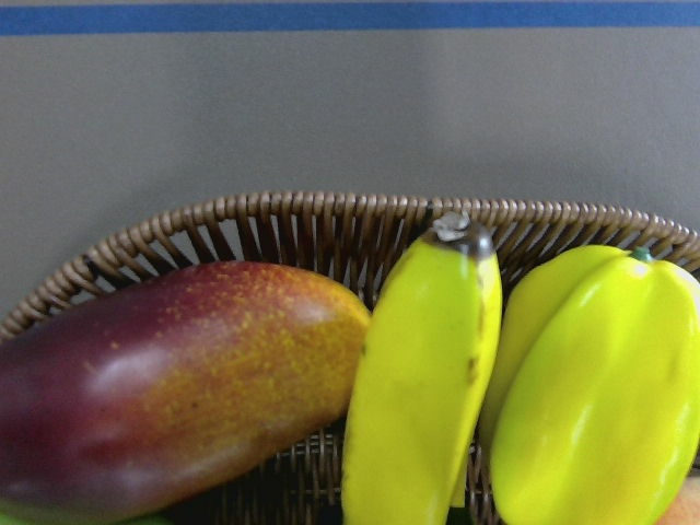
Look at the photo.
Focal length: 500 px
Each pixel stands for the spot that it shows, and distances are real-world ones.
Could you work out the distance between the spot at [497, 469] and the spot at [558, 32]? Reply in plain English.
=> The distance from the spot at [497, 469] to the spot at [558, 32] is 17.2 cm.
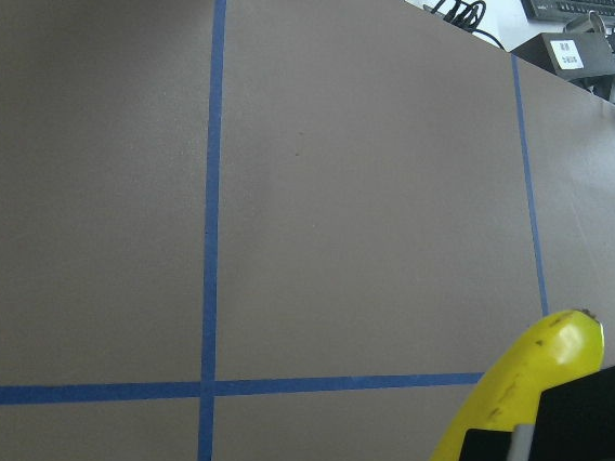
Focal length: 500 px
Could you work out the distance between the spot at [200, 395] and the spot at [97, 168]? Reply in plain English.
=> The distance from the spot at [200, 395] to the spot at [97, 168] is 16.6 cm.
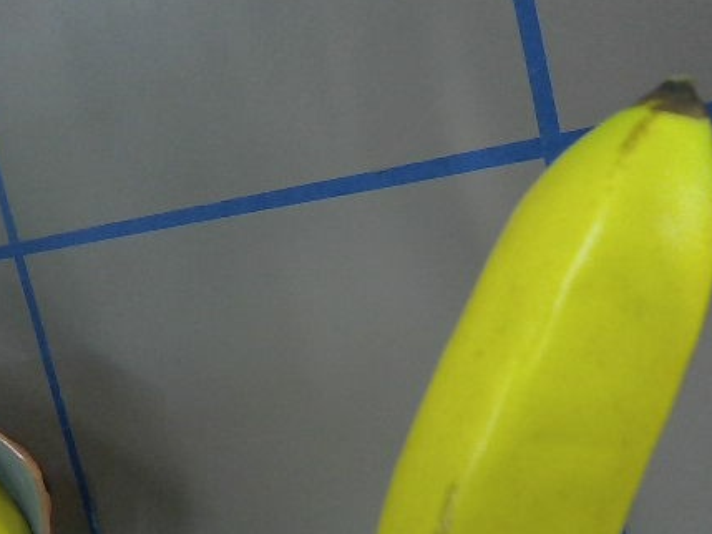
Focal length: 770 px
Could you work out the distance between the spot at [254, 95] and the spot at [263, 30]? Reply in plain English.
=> The distance from the spot at [254, 95] to the spot at [263, 30] is 3.6 cm.
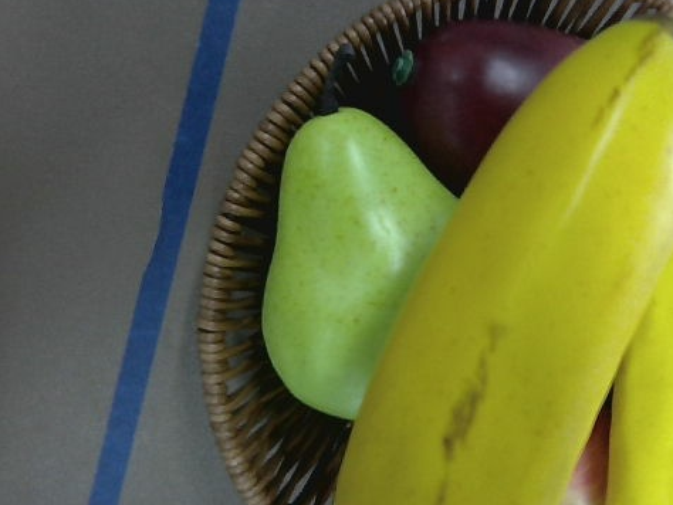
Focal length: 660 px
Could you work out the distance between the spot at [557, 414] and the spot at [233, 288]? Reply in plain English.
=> The distance from the spot at [557, 414] to the spot at [233, 288] is 11.0 cm.
